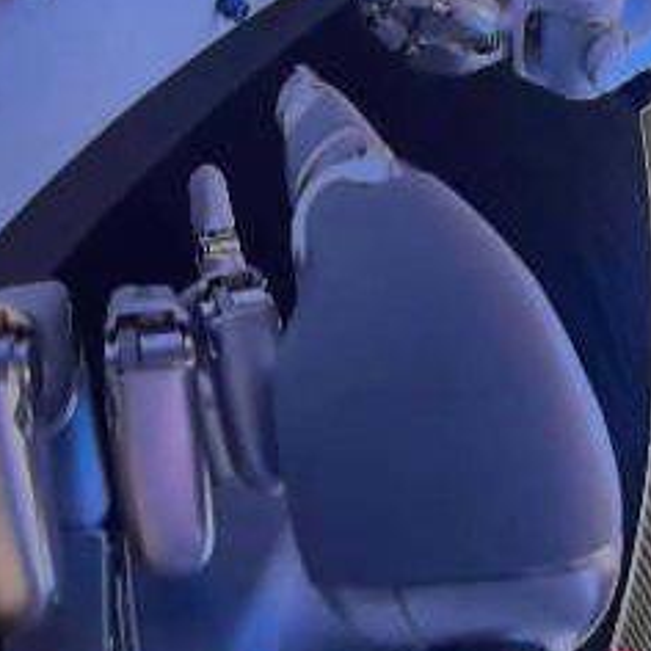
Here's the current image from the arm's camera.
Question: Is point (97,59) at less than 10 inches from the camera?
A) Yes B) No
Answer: A

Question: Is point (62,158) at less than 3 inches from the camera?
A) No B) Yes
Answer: A

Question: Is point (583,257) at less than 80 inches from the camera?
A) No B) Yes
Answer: B

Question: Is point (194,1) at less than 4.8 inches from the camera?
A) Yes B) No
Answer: B

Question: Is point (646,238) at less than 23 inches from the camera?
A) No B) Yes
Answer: A

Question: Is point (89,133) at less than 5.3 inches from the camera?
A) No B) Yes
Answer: A

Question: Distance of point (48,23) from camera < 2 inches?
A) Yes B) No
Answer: B

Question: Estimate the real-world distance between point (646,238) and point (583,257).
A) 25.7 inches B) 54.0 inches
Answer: A

